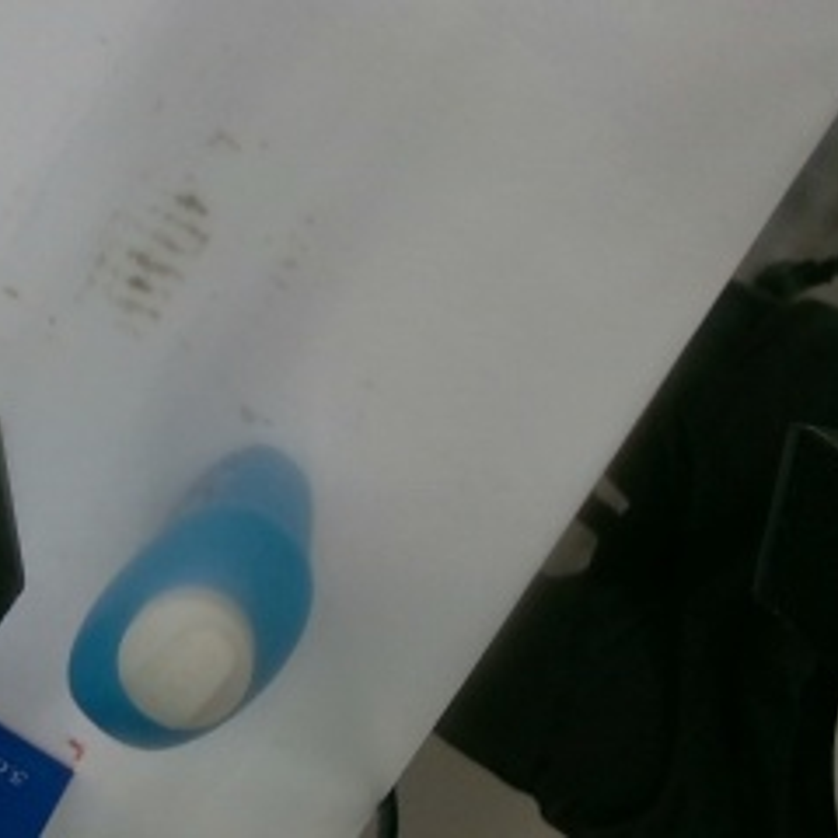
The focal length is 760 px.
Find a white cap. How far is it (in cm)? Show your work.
Pixel: (183, 658)
Edge pixels: (186, 588), (186, 728)
Size in pixels = 728 − 588 = 140 px
Physical size ≈ 3.3 cm
Depth = focal length × physical size / size in pixels = 760 × 3.3 / 140 = 17.9 cm
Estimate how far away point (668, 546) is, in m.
0.52
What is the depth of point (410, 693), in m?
0.38
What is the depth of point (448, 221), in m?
0.36
